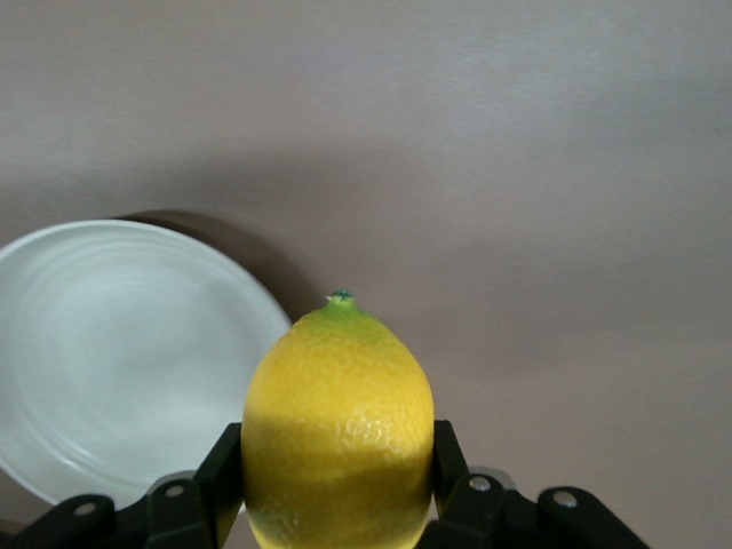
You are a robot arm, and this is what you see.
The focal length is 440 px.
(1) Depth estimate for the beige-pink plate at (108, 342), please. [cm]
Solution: approximately 25.8 cm
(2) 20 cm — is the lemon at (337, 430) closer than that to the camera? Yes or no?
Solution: yes
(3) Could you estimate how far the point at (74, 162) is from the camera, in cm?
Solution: approximately 23.2 cm
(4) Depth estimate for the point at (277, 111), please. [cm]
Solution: approximately 22.6 cm
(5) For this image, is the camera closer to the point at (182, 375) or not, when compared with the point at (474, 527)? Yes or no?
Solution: no
